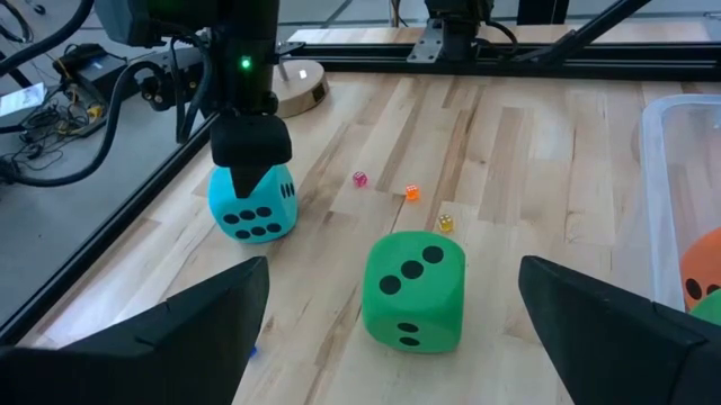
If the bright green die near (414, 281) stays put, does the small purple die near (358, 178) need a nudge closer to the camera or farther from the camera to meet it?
closer
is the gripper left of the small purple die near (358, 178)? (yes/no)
no
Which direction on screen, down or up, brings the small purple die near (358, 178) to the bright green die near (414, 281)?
down
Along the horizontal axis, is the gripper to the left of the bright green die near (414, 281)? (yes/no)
yes
